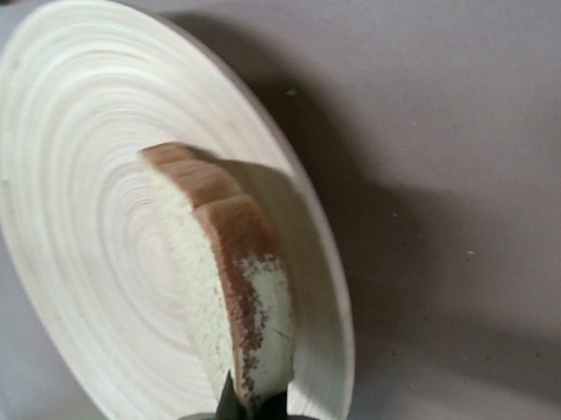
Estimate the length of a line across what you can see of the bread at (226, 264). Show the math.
Real size ≈ 8.3 cm
Opposite edges: (198, 159), (264, 400)
Apparent size = √((264 − 198)² + (400 − 159)²) = 250 px
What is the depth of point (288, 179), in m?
0.173
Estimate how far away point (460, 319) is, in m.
0.194
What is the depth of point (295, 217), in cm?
17.8
